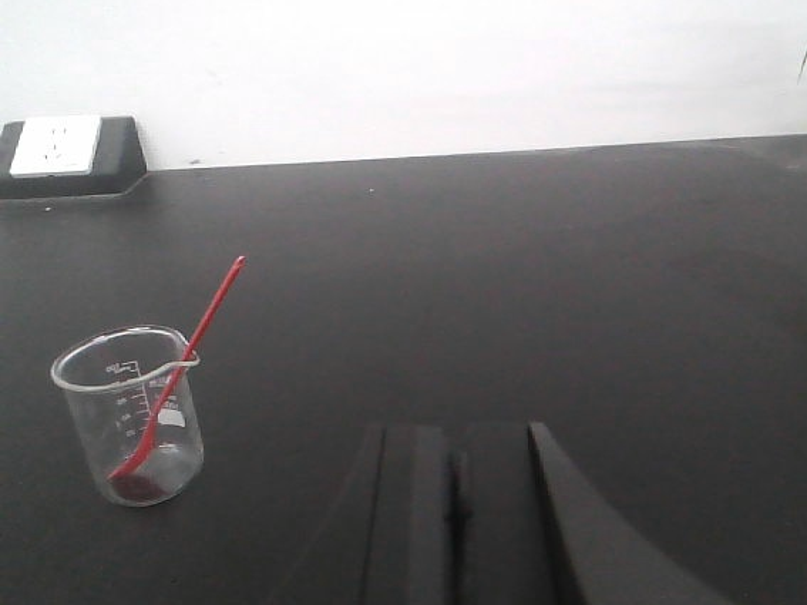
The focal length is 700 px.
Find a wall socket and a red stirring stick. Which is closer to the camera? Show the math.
Wall socket: pixel (54, 145), depth: about 80.7 cm
Red stirring stick: pixel (147, 442), depth: about 33.4 cm
Comparison: 33.4 < 80.7
Closer: red stirring stick
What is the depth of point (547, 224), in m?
0.67
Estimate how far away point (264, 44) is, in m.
0.82
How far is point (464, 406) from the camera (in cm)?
41.4
